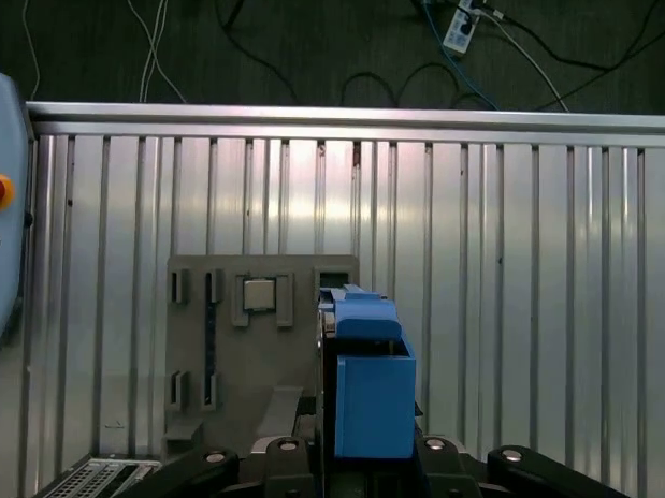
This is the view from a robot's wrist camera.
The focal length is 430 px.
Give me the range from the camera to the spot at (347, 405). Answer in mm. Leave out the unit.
112

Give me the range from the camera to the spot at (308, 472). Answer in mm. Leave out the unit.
95

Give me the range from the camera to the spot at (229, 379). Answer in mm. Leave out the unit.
453

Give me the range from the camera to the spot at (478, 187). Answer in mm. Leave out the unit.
477

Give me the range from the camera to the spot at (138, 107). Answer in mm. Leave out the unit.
471

